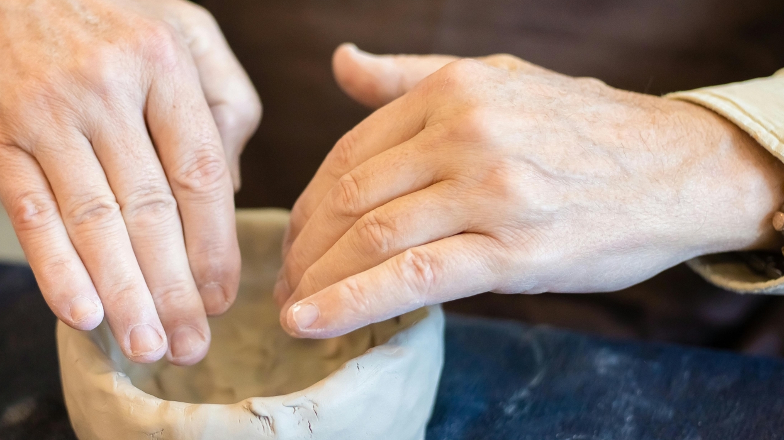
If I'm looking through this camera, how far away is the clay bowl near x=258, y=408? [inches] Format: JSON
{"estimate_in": 13}
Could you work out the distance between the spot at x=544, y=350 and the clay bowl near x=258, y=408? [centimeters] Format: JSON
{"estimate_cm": 16}
